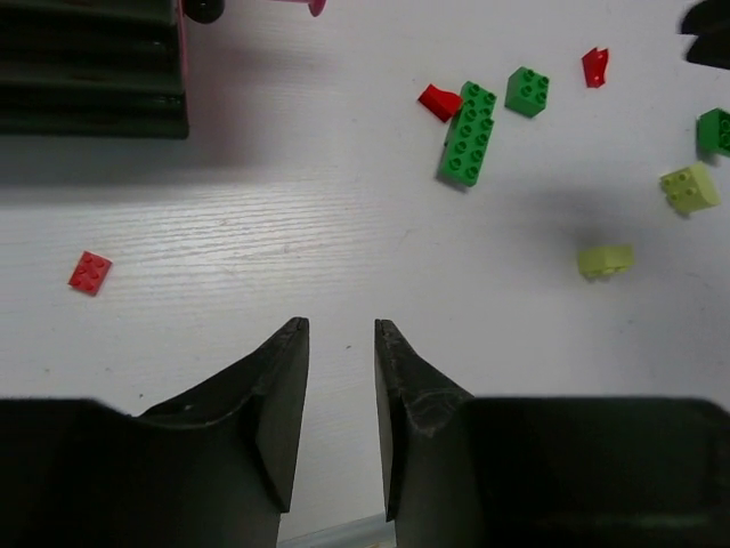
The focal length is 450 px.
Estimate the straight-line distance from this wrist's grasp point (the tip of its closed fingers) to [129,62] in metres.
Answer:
0.176

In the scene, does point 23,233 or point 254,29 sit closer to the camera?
point 23,233

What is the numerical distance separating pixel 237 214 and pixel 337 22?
188 mm

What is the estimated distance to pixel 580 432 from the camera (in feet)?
0.108

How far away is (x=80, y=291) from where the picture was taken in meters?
0.289

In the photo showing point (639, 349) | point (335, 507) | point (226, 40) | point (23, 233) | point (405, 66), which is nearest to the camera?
point (23, 233)

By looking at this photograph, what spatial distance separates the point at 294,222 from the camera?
0.338m

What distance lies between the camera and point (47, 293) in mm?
283

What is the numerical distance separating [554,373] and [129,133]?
380 millimetres

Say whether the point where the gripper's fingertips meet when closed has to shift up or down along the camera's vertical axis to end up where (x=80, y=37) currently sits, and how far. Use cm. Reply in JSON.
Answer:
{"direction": "up", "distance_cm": 12.7}

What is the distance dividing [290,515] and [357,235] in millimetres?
208

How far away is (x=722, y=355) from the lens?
17.92 inches

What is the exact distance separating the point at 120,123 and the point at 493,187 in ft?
0.967

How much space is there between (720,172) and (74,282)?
0.633 meters

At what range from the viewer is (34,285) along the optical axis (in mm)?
281

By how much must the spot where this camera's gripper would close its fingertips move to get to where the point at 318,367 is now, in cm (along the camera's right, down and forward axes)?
(-2.2, 4.8, 18.0)

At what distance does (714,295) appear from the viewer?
18.24 inches

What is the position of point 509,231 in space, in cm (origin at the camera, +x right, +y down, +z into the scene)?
(13.5, -4.2, 39.6)

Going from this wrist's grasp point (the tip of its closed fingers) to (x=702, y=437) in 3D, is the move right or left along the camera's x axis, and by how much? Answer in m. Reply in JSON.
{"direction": "right", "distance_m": 0.032}

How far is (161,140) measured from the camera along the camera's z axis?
0.317 m

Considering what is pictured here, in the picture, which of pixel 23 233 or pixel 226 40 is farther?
pixel 226 40

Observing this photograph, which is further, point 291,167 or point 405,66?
point 405,66

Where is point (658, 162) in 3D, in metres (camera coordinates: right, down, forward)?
(0.317, -0.121, 0.465)

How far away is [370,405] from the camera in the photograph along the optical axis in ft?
1.105

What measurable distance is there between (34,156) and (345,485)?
308mm

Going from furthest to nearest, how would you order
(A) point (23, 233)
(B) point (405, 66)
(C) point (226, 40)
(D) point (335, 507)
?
(B) point (405, 66) > (C) point (226, 40) > (D) point (335, 507) > (A) point (23, 233)

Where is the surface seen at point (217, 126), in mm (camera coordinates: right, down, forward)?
(-103, -113, 330)
